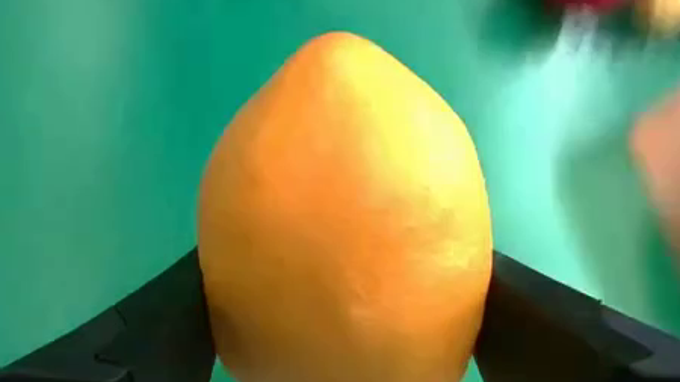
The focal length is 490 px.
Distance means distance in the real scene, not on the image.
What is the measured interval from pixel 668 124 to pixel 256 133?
38.7 cm

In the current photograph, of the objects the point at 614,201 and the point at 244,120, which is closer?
the point at 244,120

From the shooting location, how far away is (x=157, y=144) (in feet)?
0.76

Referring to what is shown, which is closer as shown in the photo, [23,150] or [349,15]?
[23,150]

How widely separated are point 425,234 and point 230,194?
31mm

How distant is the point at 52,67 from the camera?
0.22 m

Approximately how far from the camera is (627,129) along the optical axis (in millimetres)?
395

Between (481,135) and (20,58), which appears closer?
(20,58)

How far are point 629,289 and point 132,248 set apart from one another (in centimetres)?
30.5

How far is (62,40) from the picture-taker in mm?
229

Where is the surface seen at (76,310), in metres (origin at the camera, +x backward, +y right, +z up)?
(-0.191, -0.106, -0.048)

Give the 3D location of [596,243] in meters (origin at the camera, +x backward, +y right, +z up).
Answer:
(-0.333, 0.167, -0.035)

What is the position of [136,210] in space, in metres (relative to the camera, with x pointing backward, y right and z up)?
(-0.215, -0.091, -0.009)

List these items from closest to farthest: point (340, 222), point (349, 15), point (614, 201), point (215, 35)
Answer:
point (340, 222)
point (215, 35)
point (349, 15)
point (614, 201)

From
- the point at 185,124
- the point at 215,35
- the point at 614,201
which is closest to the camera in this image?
the point at 185,124

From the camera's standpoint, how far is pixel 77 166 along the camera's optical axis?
0.21 metres

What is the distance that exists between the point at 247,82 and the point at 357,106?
0.660 ft

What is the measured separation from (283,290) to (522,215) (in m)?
0.27

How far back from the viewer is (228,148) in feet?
0.27

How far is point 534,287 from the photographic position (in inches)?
3.46

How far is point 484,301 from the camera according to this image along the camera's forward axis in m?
0.09

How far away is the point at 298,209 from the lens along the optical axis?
0.07 m

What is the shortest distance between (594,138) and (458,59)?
12.2cm
